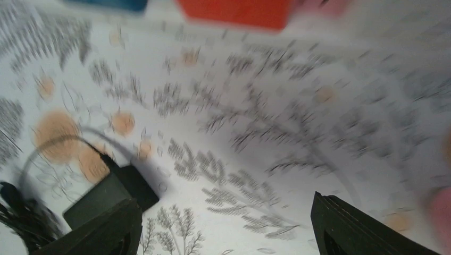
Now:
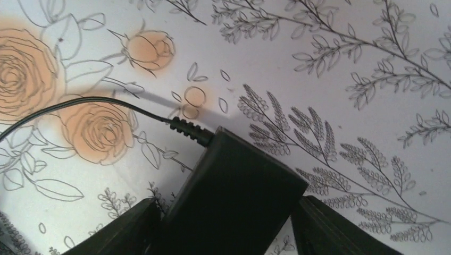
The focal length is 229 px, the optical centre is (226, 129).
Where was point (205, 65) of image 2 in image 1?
[150, 129]
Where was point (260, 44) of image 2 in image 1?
[178, 117]
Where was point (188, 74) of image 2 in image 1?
[141, 134]
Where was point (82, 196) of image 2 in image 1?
hidden
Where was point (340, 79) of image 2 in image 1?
[225, 135]
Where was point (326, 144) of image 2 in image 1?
[219, 174]
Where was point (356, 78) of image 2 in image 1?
[234, 134]
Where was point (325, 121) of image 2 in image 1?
[218, 159]
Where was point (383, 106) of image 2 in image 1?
[253, 151]
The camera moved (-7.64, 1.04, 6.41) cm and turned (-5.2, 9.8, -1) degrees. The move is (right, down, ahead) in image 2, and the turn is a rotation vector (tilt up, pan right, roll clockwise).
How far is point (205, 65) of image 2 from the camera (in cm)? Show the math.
In image 1: (150, 129)
Lens distortion: small
Without the rotation = (150, 129) rotated by (5.2, -9.8, 1) degrees = (103, 106)
Shift in x = 103 - 205 = -102 px
Pixels from centre = 103 - 226 = -123 px
Depth = (focal length * move right - pixels from centre * move ahead) / shift = (229 * (-7.64) - (-123) * 6.41) / (-102) = (-1749.56 - (-788.43)) / (-102) = -961.13 / (-102) = 9.4 cm
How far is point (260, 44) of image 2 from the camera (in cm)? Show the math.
In image 1: (178, 117)
Lens distortion: small
Without the rotation = (178, 117) rotated by (5.2, -9.8, 1) degrees = (135, 93)
Shift in x = 135 - 260 = -125 px
Pixels from centre = 135 - 226 = -91 px
Depth = (focal length * move right - pixels from centre * move ahead) / shift = (229 * (-7.64) - (-91) * 6.41) / (-125) = (-1749.56 - (-583.31)) / (-125) = -1166.25 / (-125) = 9.3 cm
